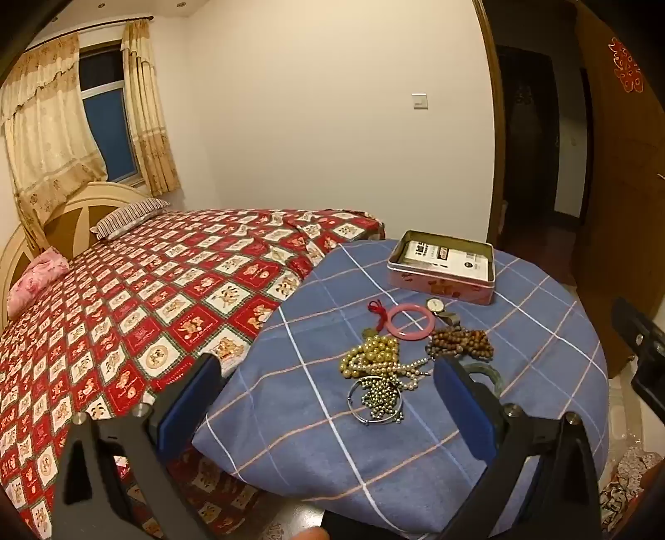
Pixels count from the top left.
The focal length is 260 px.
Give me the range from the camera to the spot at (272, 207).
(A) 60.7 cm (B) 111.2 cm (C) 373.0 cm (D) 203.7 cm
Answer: D
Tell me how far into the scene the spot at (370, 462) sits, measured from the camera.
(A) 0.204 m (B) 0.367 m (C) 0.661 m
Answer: A
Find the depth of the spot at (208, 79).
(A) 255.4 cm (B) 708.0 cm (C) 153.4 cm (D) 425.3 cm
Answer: C
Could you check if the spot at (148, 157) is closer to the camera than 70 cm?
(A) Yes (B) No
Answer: B
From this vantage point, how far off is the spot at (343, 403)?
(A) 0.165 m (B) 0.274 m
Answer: B
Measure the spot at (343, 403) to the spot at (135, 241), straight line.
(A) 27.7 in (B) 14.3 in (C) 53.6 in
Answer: C
